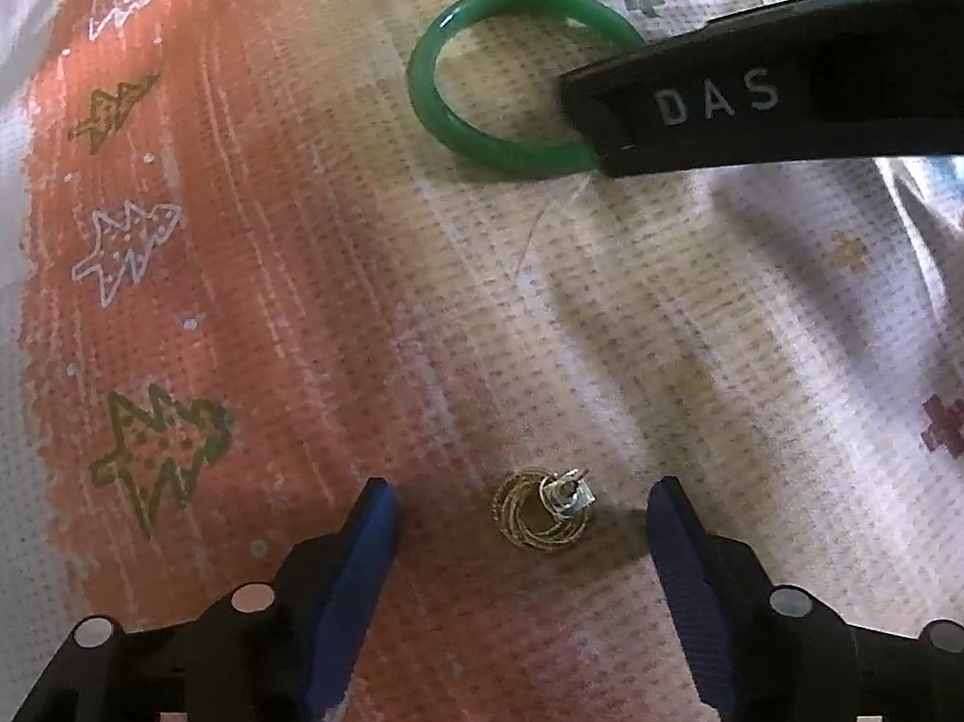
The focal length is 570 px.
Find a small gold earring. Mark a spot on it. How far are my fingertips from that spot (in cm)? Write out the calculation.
Where the fingertips would meet: at (520, 502), depth ≈ 13.1 cm
Small gold earring: at (544, 511), depth ≈ 11.8 cm
Ahead = object depth - fingertip depth = 11.8 - 13.1 = -1.3 cm
Right of the fingertips ≈ 0.5 cm
Down from the fingertips ≈ -0.1 cm
Total distance = sqrt(ahead^2 + right^2 + down^2) = sqrt((-1.3)^2 + 0.5^2 + (-0.1)^2) = 1.4 cm
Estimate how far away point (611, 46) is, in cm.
16.3
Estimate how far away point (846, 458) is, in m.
0.125
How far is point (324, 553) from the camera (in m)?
0.090
